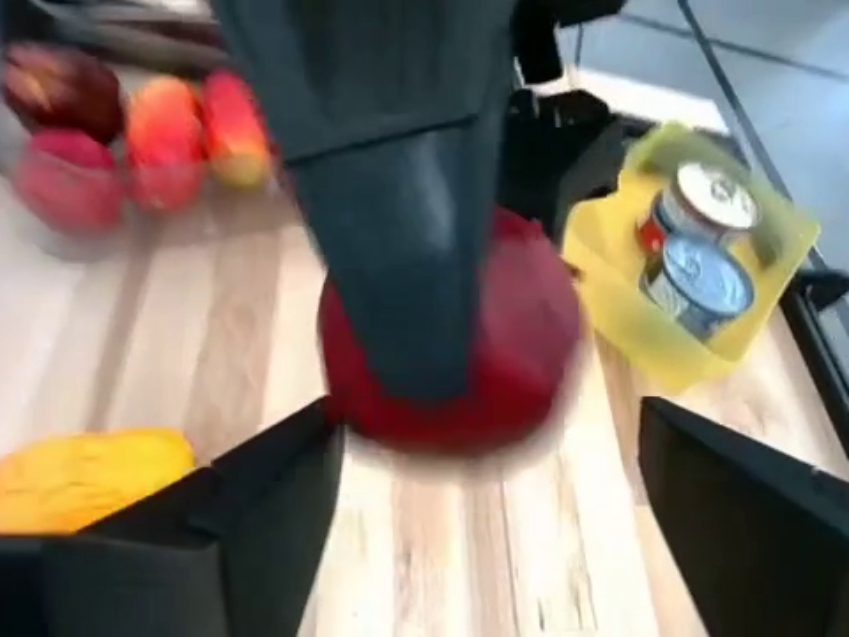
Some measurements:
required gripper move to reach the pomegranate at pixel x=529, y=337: 0.3 cm to the right, then 2.3 cm up, then 1.5 cm back
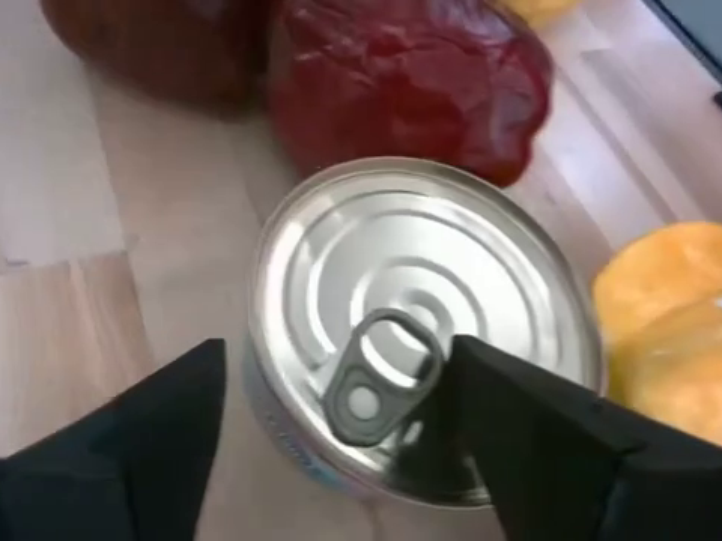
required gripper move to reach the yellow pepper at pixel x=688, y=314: 8.8 cm to the right, then 0.4 cm up, then 1.5 cm forward
